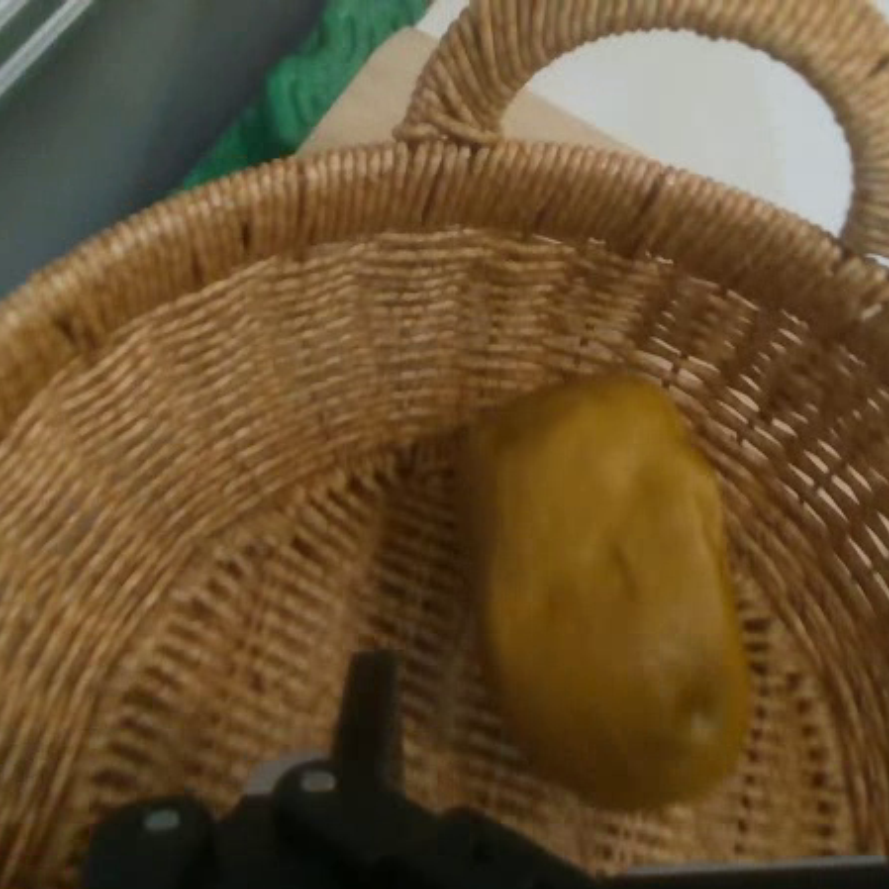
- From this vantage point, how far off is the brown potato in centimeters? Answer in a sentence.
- I'd say 25 centimeters.
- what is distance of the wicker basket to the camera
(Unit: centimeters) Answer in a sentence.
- I'd say 27 centimeters.
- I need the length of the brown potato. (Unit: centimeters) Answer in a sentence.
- I'd say 10 centimeters.
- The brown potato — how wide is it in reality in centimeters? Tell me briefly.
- Maybe 5 centimeters.
